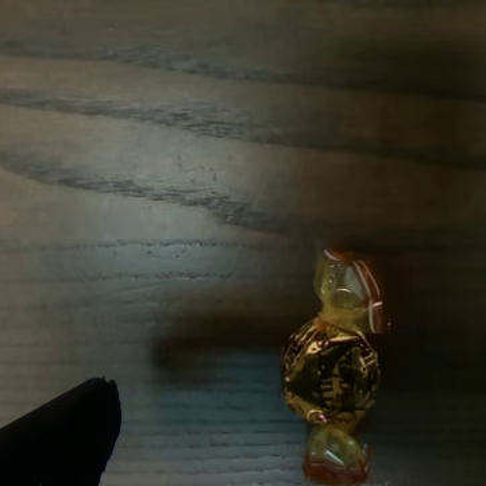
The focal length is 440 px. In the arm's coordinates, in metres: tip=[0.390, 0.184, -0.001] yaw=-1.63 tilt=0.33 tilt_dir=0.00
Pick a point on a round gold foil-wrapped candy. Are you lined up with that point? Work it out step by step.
Round gold foil-wrapped candy: at (332, 375)
Going straight down, the gripper lands at: (310, 382)
Gap right in the image ≈ 0.005 m
Gap up in the image ≈ 0.003 m
Image right, in the arm's axes = (cos(yaw), sin(yaw)) = (cos(-1.63), sin(-1.63)) = (-0.059, -0.998)
Image up, in the arm's axes = (-sin(yaw), cos(yaw)) = (0.998, -0.059)
Move = gap right · image right + gap up · image up = 0.005 · (-0.059, -0.998) + 0.003 · (0.998, -0.059) = (0.003, -0.005) m
Target = tip + move = (0.390, 0.184) + (0.003, -0.005) = (0.393, 0.179) m
Distance to move = √(0.003² + (-0.005)²) = 0.006 m
Lined up (within 0.02 m)? 0.006 < 0.02, so yes
